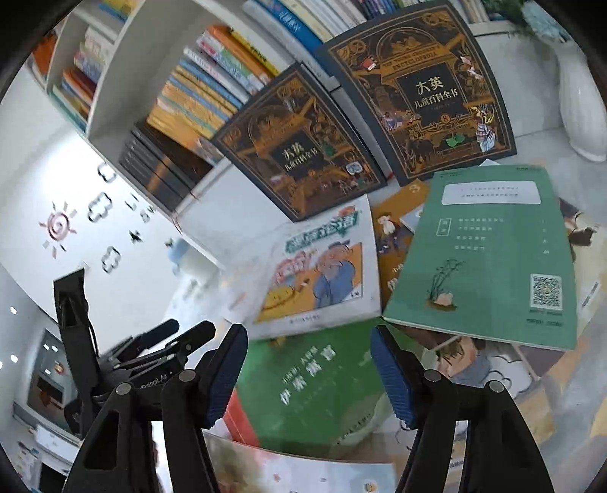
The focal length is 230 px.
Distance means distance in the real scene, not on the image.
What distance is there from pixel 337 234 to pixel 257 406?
0.235 meters

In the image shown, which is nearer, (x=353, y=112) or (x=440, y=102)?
(x=440, y=102)

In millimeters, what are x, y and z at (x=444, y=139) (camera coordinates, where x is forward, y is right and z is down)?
(233, 183, -169)

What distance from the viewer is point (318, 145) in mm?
312

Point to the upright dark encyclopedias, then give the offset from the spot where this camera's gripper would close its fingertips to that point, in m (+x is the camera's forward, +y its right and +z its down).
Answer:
[417, 91], offset (0.069, 0.135, -0.251)

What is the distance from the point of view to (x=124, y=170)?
1.479 ft

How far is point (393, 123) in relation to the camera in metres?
0.245

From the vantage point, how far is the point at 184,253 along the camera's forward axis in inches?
20.77

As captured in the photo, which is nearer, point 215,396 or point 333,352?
point 215,396

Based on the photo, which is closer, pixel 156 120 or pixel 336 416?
pixel 336 416

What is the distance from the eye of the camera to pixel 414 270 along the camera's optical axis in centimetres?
19.4

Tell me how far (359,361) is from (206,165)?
1.667 ft

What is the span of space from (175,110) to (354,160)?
1.258 feet

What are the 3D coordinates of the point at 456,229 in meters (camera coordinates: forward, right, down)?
(0.188, 0.145, -0.037)

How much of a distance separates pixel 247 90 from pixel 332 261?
33.3cm

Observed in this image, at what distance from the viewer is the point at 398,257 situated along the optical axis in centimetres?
23.0

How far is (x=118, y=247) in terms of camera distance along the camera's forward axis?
1.256m

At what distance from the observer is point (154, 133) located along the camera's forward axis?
382 mm
